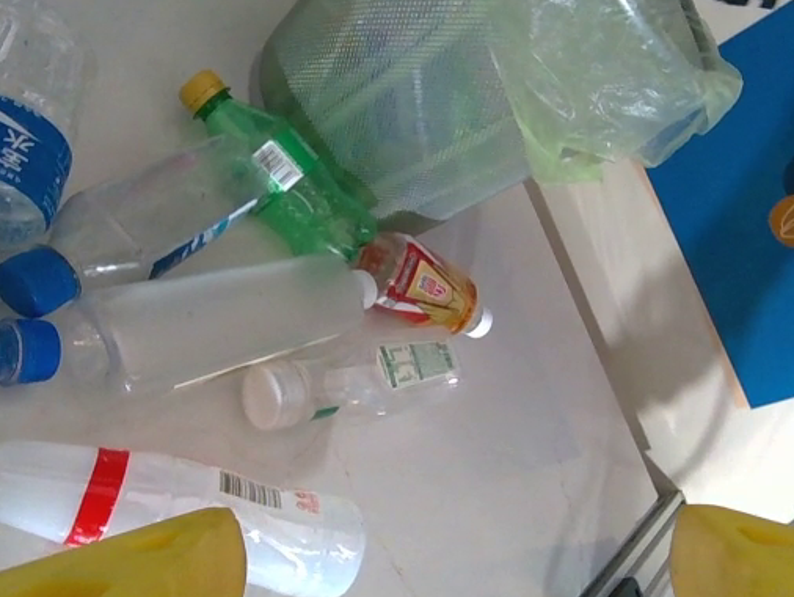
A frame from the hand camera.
Operator: With respect to the picture, does the green bottle near [311, 211] head down or up to reach the Pocari bottle near [14, 62]?
Robot: up
Operator: Which sideways move, left or right, gets the gripper away from the Pocari bottle near [14, 62]?
Robot: right
Operator: With the cap near [35, 282] as the fixed target, is the Pocari bottle near [14, 62] moved down or up in the image?
Robot: down
